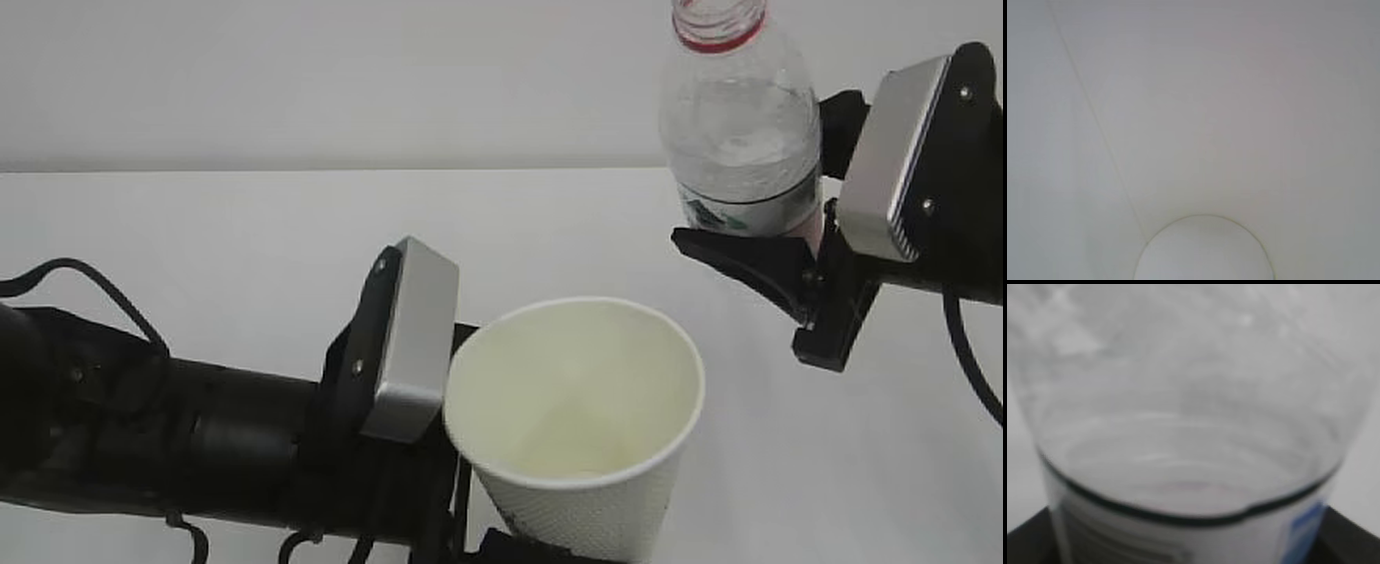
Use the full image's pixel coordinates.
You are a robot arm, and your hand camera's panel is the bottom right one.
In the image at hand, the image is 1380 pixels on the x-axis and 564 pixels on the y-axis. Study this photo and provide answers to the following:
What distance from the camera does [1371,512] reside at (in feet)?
1.255

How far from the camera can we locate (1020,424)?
13.88 inches

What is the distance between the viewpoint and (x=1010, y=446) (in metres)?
0.328

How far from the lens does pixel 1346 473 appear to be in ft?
1.315

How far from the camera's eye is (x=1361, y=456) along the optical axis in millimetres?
391

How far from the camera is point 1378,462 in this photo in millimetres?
378
